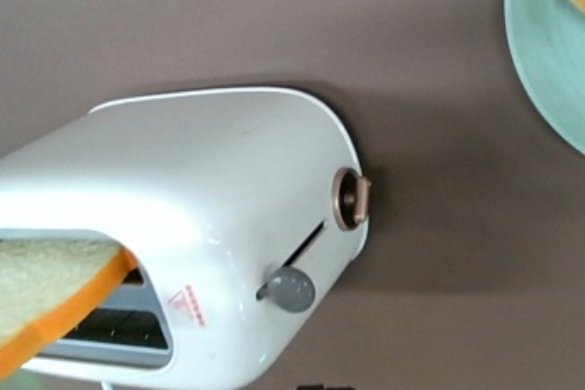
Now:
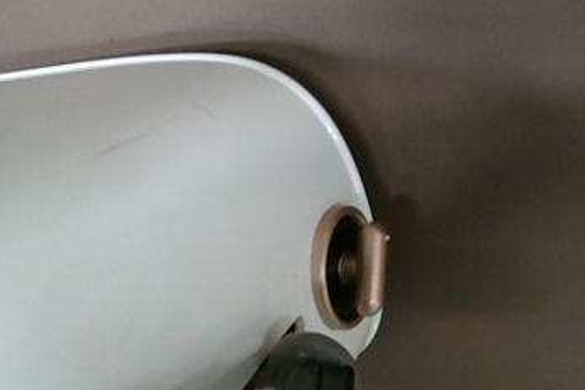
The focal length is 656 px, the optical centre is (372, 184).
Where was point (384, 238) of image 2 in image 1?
[368, 184]
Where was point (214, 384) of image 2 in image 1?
[290, 239]
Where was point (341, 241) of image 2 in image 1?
[346, 186]
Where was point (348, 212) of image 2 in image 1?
[349, 171]
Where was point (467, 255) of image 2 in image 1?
[415, 199]
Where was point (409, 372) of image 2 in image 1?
[384, 273]
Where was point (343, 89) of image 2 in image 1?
[347, 107]
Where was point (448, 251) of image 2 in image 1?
[405, 197]
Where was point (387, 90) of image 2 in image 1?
[371, 108]
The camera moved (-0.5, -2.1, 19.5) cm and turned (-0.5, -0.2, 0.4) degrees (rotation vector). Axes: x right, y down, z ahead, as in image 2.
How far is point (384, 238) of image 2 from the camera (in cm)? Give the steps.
Match in image 1: (368, 184)
Lens distortion: small
Corrected for the turn = (368, 184) rotated by (0.5, 0.2, -0.4) degrees = (370, 178)
Shift in y = 178 - 238 = -60 px
Pixels from centre = 178 - 184 = -6 px
Depth = (focal length * move down - pixels from centre * move ahead) / shift = (656 * (-2.1) - (-6) * 19.5) / (-60) = (-1377.6 - (-117)) / (-60) = -1260.6 / (-60) = 21.0 cm
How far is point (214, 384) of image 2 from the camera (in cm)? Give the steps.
Match in image 1: (290, 239)
Lens distortion: small
Corrected for the turn = (290, 239) rotated by (0.5, 0.2, -0.4) degrees = (293, 234)
Shift in y = 234 - 384 = -150 px
Pixels from centre = 234 - 184 = 50 px
Depth = (focal length * move down - pixels from centre * move ahead) / shift = (656 * (-2.1) - 50 * 19.5) / (-150) = (-1377.6 - 975) / (-150) = -2352.6 / (-150) = 15.7 cm
